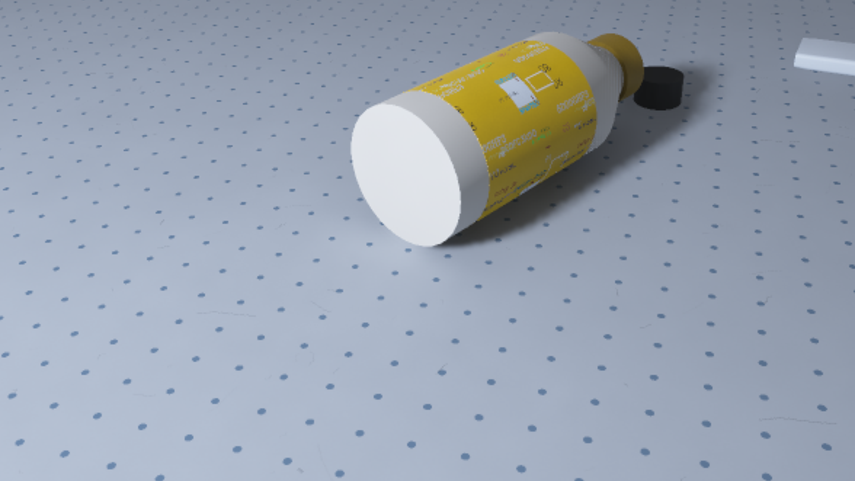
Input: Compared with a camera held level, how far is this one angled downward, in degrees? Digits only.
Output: 33
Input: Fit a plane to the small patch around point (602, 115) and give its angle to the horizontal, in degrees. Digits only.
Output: 87
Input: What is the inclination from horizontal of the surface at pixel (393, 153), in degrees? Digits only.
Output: 90
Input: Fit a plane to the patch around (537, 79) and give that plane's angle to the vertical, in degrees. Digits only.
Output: 57
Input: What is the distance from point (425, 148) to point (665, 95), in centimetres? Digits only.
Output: 16.3
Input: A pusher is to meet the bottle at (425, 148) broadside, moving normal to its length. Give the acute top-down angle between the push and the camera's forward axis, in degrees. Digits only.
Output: 47
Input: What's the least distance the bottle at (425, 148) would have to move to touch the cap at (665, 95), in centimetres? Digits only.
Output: 2.2
